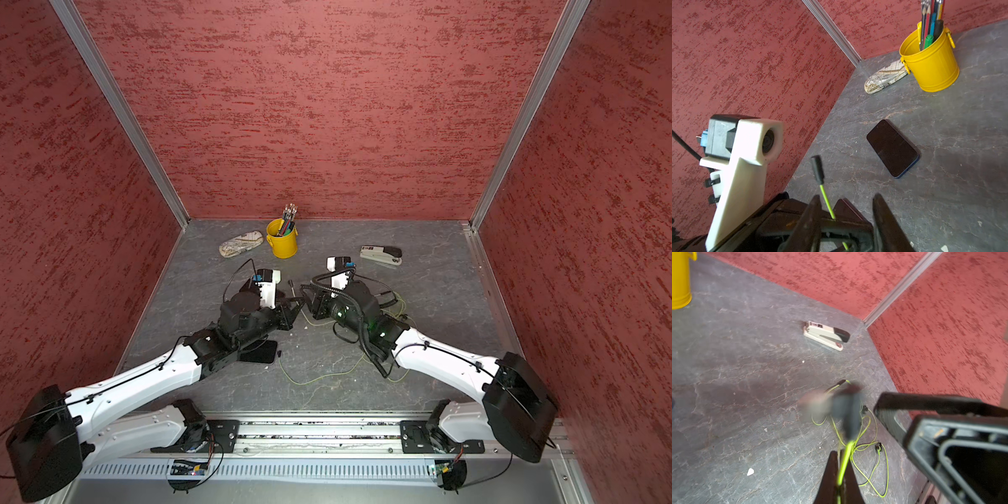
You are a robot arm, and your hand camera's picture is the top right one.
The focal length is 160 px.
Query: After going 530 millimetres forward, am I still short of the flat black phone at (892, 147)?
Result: No
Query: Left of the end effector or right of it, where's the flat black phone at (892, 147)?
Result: The side of the gripper that the flat black phone at (892, 147) is on is the right.
